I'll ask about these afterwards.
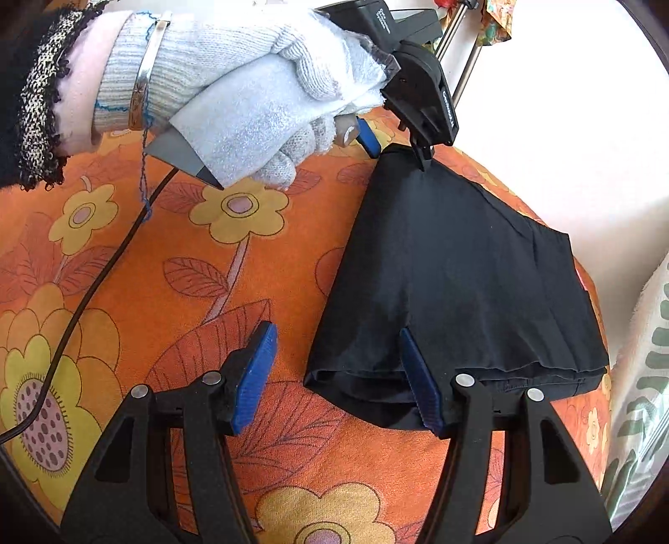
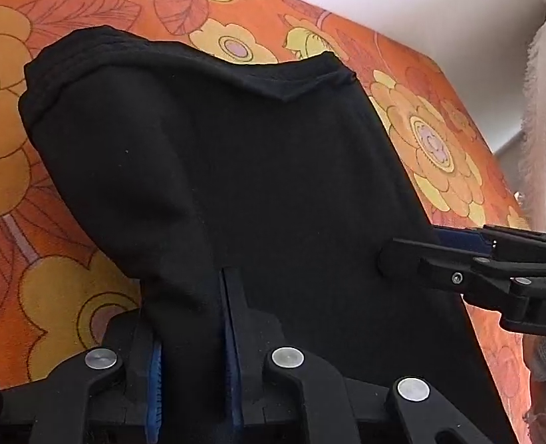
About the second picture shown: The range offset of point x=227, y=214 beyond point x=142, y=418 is 87mm.
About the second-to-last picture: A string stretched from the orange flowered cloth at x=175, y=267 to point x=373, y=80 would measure 154mm.
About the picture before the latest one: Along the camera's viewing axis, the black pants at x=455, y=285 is 167mm out.
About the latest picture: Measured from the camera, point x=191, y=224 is 112mm away.
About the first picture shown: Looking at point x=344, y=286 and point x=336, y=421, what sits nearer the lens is point x=336, y=421.
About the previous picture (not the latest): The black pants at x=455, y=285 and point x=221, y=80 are 181mm apart.
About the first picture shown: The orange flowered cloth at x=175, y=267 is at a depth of 130mm.
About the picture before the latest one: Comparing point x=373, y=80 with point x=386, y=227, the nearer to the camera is point x=373, y=80.
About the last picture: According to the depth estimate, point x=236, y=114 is 162mm from the camera.
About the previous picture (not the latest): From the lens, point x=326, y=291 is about 154mm away.
